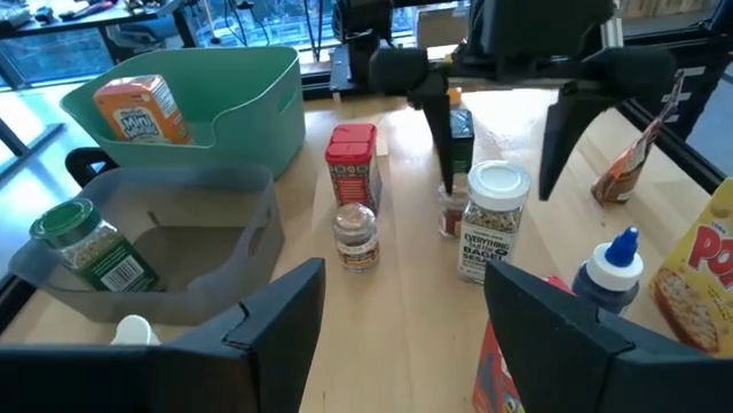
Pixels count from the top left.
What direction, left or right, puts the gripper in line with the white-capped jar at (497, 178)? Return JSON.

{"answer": "right"}

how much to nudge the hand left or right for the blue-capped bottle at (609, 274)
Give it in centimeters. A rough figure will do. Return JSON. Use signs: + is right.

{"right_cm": 13}

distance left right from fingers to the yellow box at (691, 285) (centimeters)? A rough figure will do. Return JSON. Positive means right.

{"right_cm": 22}

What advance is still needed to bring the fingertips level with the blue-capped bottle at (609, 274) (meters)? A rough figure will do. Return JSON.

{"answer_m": 0.10}

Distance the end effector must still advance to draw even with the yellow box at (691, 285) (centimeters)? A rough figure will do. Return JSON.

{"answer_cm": 13}

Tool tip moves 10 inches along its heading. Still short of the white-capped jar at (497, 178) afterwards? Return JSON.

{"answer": false}

